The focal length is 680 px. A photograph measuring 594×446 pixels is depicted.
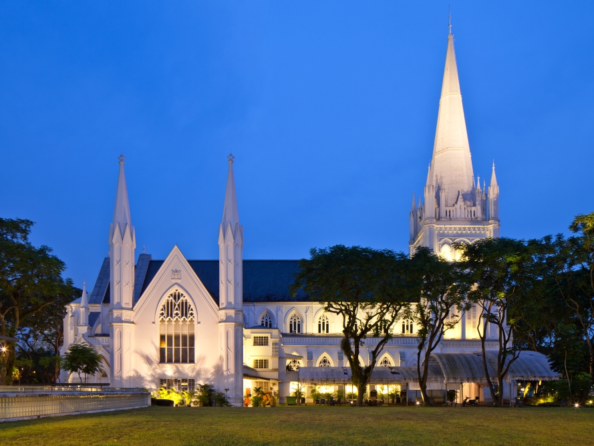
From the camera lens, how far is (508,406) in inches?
2045

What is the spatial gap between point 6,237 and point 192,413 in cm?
3535

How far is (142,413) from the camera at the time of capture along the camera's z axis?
31.2m

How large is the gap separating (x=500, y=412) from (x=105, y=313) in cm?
4598

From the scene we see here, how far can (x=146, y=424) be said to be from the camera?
2347 centimetres

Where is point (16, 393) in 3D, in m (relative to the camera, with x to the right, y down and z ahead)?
(-10.21, 6.20, 24.77)

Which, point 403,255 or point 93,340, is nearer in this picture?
point 403,255

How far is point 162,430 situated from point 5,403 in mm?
6469

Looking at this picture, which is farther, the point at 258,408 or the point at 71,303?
the point at 71,303

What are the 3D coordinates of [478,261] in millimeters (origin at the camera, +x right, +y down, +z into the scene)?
(13306, 2850, 49690)

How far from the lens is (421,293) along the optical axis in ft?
167

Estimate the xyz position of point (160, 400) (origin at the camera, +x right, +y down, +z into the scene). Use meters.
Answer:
(-9.08, 11.80, 45.27)

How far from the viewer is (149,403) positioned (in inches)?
1652

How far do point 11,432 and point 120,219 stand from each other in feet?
136

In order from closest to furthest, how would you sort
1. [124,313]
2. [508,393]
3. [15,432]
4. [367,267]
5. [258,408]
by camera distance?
1. [15,432]
2. [258,408]
3. [367,267]
4. [124,313]
5. [508,393]

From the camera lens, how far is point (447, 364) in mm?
58474

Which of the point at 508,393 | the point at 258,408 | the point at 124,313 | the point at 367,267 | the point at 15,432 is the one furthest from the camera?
the point at 508,393

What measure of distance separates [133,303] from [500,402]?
104 ft

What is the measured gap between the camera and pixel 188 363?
5800 centimetres

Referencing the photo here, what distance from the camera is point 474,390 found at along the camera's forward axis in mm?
74132

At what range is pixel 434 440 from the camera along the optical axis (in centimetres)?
1820

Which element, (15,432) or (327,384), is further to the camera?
(327,384)

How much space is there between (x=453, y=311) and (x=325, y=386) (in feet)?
67.5
